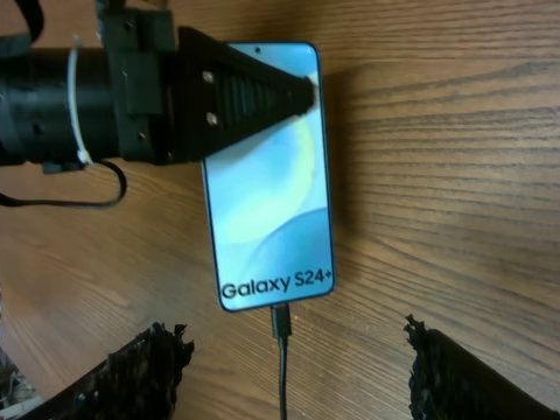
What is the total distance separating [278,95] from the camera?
208 mm

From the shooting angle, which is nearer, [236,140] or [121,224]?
[236,140]

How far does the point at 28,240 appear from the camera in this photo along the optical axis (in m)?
0.66

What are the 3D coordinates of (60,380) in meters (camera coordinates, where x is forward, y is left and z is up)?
(0.603, 0.339, -0.264)

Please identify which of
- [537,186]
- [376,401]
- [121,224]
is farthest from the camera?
[121,224]

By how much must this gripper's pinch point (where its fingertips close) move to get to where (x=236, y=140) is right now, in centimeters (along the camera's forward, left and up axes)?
(10.7, 2.8, 7.1)

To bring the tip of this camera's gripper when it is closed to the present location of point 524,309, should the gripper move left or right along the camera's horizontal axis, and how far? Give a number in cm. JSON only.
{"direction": "right", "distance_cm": 13.5}

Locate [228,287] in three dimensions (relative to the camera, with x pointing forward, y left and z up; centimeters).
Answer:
(22.6, 3.0, -4.6)

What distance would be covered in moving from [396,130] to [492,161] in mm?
65

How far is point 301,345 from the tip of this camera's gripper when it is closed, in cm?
22.7

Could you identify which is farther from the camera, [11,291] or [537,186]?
[11,291]

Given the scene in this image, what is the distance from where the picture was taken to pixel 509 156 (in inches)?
8.27

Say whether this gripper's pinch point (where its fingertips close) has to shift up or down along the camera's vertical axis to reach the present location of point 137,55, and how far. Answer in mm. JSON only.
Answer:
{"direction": "up", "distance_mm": 99}

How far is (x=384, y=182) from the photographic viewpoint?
0.26 metres

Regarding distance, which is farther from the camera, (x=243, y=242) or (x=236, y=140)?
(x=243, y=242)

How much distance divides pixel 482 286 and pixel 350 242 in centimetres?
9.2

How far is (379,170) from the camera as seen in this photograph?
26.1 cm

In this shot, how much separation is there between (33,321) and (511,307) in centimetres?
72.0

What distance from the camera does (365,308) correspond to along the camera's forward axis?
10.68 inches

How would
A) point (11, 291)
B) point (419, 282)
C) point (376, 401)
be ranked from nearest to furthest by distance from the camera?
1. point (419, 282)
2. point (376, 401)
3. point (11, 291)

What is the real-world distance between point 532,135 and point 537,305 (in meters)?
0.10

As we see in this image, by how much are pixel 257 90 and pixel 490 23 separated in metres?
0.14

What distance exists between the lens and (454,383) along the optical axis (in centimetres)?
7.2

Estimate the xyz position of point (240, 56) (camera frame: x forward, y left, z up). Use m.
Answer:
(0.197, 0.020, 0.080)

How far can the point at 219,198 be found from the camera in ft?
0.72

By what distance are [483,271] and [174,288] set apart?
30.6 centimetres

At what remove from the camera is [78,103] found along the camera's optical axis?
173 millimetres
